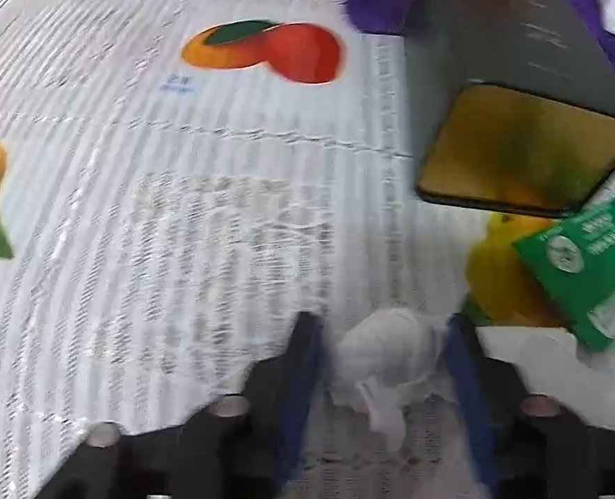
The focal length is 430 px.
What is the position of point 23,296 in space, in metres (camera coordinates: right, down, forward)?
(-0.102, 0.018, 0.128)

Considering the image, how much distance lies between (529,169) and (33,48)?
0.265m

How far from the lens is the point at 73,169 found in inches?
6.15

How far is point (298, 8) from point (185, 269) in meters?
0.173

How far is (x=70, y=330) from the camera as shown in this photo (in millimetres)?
125

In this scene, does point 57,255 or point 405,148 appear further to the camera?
point 405,148

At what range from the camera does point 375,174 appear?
0.167 m

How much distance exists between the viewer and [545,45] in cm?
12.5

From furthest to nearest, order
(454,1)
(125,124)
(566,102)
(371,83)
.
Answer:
(371,83)
(125,124)
(454,1)
(566,102)

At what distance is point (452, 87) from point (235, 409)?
0.106 meters

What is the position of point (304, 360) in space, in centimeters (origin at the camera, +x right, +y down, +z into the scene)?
(-0.1, 2.5, 9.7)

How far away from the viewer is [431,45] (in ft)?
0.479

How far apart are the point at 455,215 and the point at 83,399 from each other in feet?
0.489

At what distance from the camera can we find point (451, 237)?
156mm

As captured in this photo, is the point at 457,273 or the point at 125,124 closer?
the point at 457,273

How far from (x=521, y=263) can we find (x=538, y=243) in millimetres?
11

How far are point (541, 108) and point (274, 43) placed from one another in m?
0.143

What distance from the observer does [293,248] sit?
0.148 meters

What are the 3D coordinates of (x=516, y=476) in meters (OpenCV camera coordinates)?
(0.034, 0.040, 0.060)

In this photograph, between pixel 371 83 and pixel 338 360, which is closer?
pixel 338 360

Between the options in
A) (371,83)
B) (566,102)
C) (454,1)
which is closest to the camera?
(566,102)

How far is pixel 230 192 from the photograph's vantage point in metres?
0.157

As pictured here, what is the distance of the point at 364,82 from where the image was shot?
0.195 m
